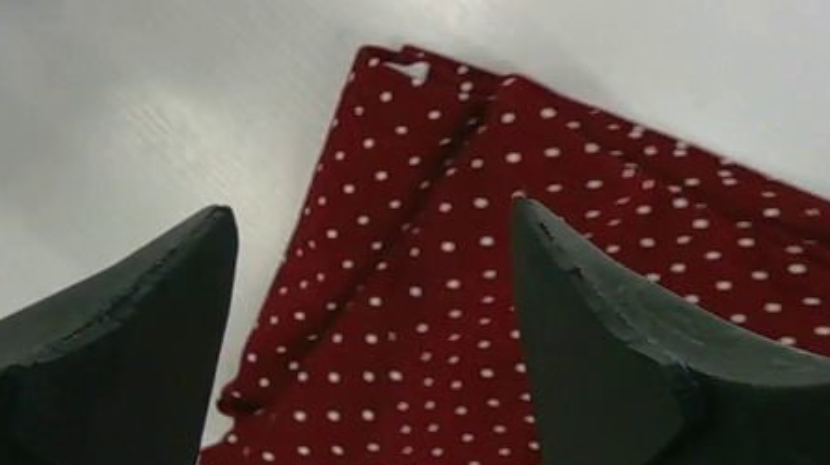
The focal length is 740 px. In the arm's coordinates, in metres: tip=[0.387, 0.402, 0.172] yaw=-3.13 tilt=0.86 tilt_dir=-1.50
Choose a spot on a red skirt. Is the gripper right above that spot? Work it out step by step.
Red skirt: at (380, 443)
Spot straight below the gripper: (412, 171)
Error right in the picture ≈ -0.014 m
Error up in the picture ≈ -0.106 m
Picture right, in the arm's axes = (cos(yaw), sin(yaw)) = (cos(-3.13), sin(-3.13)) = (-1.000, -0.012)
Picture up, in the arm's axes = (-sin(yaw), cos(yaw)) = (0.012, -1.000)
Move = error right · picture right + error up · picture up = -0.014 · (-1.000, -0.012) + (-0.106) · (0.012, -1.000) = (0.013, 0.106) m
New position = tip + move = (0.387, 0.402) + (0.013, 0.106) = (0.400, 0.508) m
Distance to move = √(0.013² + 0.106²) = 0.107 m
Lined up (within 0.02 m)? 0.107 ≥ 0.02, so no
